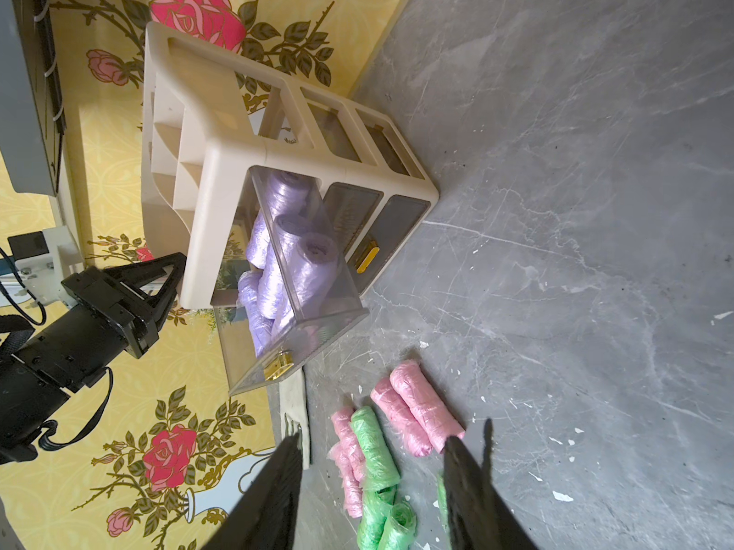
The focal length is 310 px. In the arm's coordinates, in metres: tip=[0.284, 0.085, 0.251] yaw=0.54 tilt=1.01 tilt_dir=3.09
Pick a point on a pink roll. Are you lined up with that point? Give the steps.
Pink roll: pixel (386, 398)
Going straight down, the gripper lands at: (615, 354)
Gap right in the picture ≈ -0.237 m
Gap up in the picture ≈ -0.091 m
Picture right, in the arm's axes = (cos(yaw), sin(yaw)) = (cos(0.54), sin(0.54)) = (0.858, 0.514)
Picture up, in the arm's axes = (-sin(yaw), cos(yaw)) = (-0.514, 0.858)
Move = gap right × picture right + gap up × picture up = -0.237 × (0.858, 0.514) + (-0.091) × (-0.514, 0.858) = (-0.157, -0.200) m
Target = tip + move = (0.284, 0.085) + (-0.157, -0.200) = (0.127, -0.115) m
Distance to move = √((-0.157)² + (-0.200)²) = 0.254 m
Lined up (within 0.02 m)? 0.254 ≥ 0.02, so no
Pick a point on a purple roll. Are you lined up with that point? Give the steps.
Purple roll: pixel (288, 186)
Going straight down, the gripper lands at: (615, 354)
Gap right in the picture ≈ -0.166 m
Gap up in the picture ≈ 0.125 m
Picture right, in the arm's axes = (cos(yaw), sin(yaw)) = (cos(0.54), sin(0.54)) = (0.858, 0.514)
Picture up, in the arm's axes = (-sin(yaw), cos(yaw)) = (-0.514, 0.858)
Move = gap right × picture right + gap up × picture up = -0.166 × (0.858, 0.514) + 0.125 × (-0.514, 0.858) = (-0.207, 0.022) m
Target = tip + move = (0.284, 0.085) + (-0.207, 0.022) = (0.077, 0.107) m
Distance to move = √((-0.207)² + 0.022²) = 0.208 m
Lined up (within 0.02 m)? 0.208 ≥ 0.02, so no
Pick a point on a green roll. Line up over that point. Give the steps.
Green roll: pixel (383, 476)
Going straight down, the gripper lands at: (615, 354)
Gap right in the picture ≈ -0.247 m
Gap up in the picture ≈ -0.192 m
Picture right, in the arm's axes = (cos(yaw), sin(yaw)) = (cos(0.54), sin(0.54)) = (0.858, 0.514)
Picture up, in the arm's axes = (-sin(yaw), cos(yaw)) = (-0.514, 0.858)
Move = gap right × picture right + gap up × picture up = -0.247 × (0.858, 0.514) + (-0.192) × (-0.514, 0.858) = (-0.113, -0.292) m
Target = tip + move = (0.284, 0.085) + (-0.113, -0.292) = (0.171, -0.207) m
Distance to move = √((-0.113)² + (-0.292)²) = 0.313 m
Lined up to begin with (within 0.02 m)? 0.313 ≥ 0.02, so no
